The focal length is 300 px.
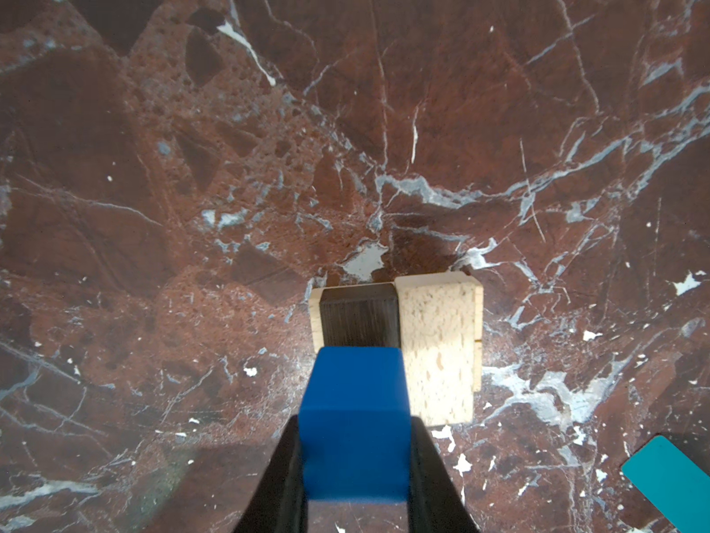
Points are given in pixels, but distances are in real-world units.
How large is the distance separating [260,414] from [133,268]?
0.297 ft

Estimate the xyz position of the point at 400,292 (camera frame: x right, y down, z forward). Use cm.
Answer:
(1.7, 0.9, 11.2)

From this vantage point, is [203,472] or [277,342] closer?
[277,342]

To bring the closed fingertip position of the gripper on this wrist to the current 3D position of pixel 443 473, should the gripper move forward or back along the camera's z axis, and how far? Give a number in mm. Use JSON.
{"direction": "back", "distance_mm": 25}

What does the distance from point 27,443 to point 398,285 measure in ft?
0.698

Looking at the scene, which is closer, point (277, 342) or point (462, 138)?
point (462, 138)

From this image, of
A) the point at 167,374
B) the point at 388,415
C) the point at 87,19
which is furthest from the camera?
the point at 167,374

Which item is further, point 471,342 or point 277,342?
point 277,342

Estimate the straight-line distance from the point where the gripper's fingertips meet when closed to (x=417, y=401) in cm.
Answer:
3.7

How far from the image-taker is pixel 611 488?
0.172 metres

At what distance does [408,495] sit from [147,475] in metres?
0.164

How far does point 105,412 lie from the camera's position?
0.526 feet

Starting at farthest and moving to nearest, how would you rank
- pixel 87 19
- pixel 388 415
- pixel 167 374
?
1. pixel 167 374
2. pixel 87 19
3. pixel 388 415

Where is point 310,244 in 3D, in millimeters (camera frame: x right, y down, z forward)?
(-20, -9, 137)

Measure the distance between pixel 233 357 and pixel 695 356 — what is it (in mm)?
238

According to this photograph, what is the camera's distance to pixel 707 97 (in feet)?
0.390

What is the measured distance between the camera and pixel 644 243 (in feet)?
0.441

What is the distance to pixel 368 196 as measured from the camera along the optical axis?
131mm

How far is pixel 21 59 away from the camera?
120 mm

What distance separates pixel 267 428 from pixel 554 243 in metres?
0.168

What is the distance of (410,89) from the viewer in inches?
4.72

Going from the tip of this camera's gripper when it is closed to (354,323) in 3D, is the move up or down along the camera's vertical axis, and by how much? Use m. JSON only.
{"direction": "up", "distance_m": 0.030}

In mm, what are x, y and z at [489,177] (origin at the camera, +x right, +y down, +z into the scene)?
(59, -36, 128)

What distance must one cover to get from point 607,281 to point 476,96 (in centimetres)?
10.3

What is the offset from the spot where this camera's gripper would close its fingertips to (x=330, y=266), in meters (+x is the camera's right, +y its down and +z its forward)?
(-0.014, -0.051, 0.045)

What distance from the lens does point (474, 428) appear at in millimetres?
161

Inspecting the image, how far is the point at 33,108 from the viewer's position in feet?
0.406
